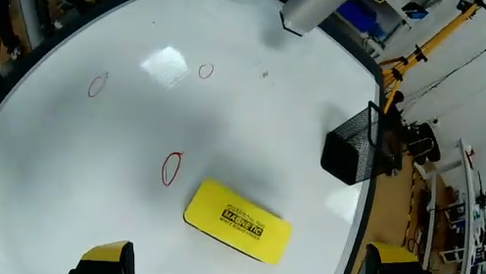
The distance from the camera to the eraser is 0.196m.
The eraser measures 0.050m across.
